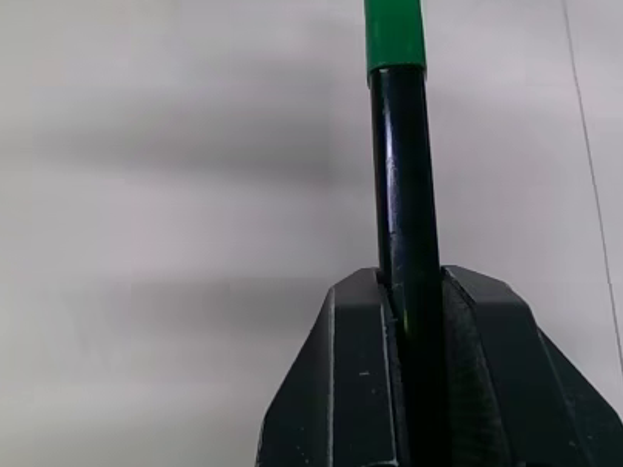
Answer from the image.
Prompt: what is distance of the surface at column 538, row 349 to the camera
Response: Approximately 7 centimetres.

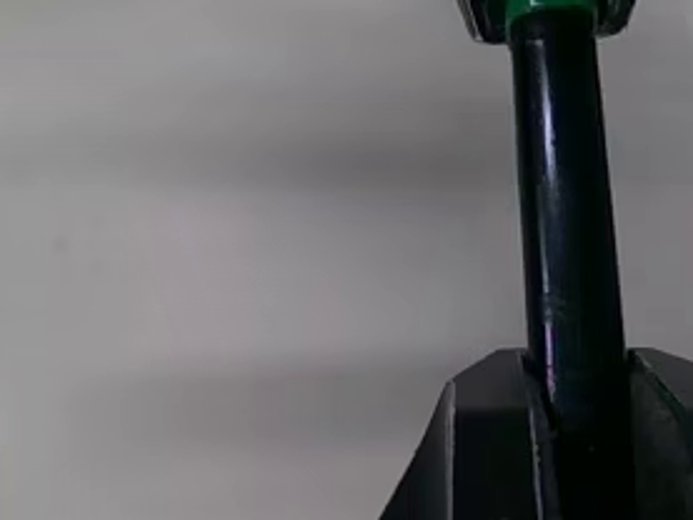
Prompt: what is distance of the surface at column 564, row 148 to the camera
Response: Approximately 10 centimetres.

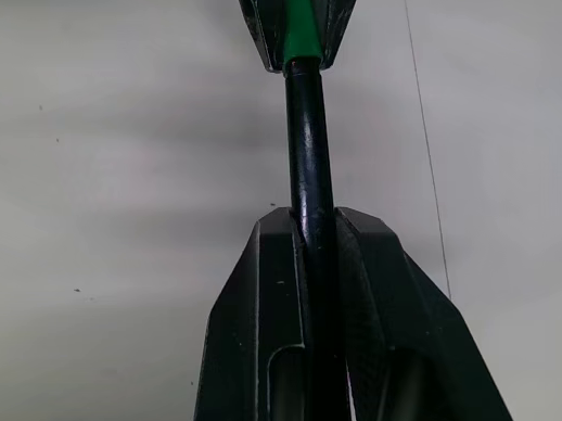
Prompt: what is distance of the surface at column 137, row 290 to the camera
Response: Approximately 17 centimetres.

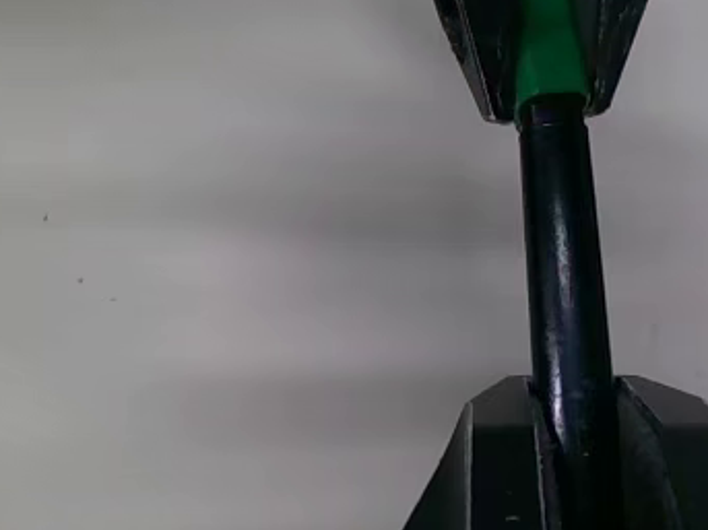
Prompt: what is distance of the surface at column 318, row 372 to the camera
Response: Approximately 19 centimetres.

